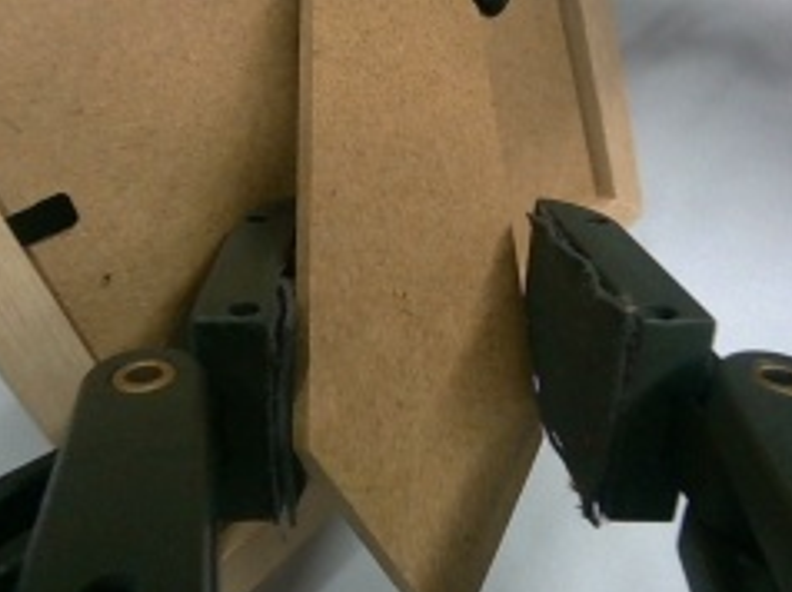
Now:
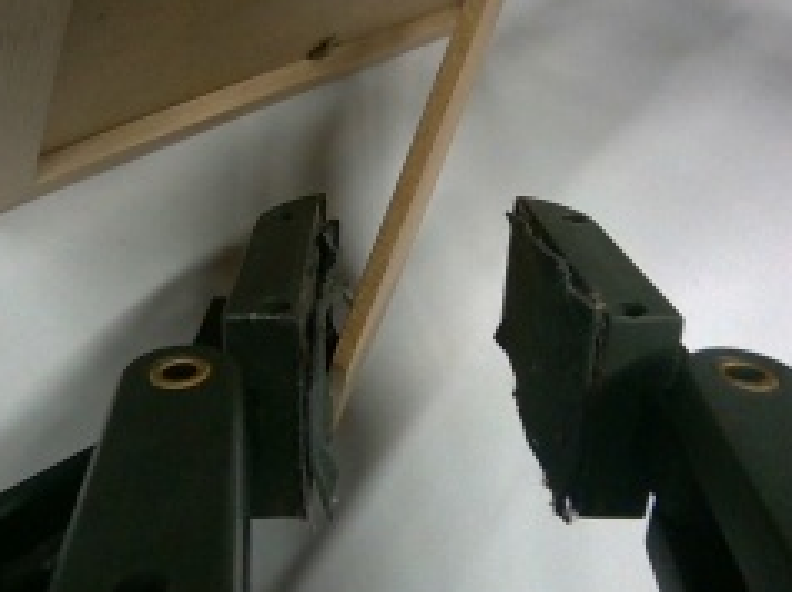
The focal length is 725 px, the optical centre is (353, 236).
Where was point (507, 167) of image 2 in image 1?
hidden
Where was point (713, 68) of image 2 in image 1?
[702, 119]
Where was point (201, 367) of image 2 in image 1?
on the gripper
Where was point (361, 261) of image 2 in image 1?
[311, 338]
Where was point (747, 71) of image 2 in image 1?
[740, 119]
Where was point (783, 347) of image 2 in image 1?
hidden
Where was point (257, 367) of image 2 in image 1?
on the gripper
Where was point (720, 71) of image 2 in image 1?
[709, 122]
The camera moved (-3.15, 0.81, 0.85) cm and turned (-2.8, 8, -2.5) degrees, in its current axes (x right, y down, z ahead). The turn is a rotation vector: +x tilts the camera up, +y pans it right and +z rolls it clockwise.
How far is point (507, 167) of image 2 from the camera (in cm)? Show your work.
Match in image 1: hidden, so can't triangulate
Depth by eye ≈ 16.1 cm
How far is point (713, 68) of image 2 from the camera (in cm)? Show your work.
Match in image 1: (702, 119)
Lens distortion: small
Corrected for the turn = (702, 119) rotated by (2.8, -8, 2.5) degrees = (592, 102)
Parallax in x = 592 - 713 = -121 px
Pixels from centre = 592 - 353 = 239 px
Depth = (focal length * move right - pixels from centre * move ahead) / parallax = (725 * (-3.15) - 239 * 0.85) / (-121) = (-2283.75 - 203.15) / (-121) = -2486.9 / (-121) = 20.6 cm
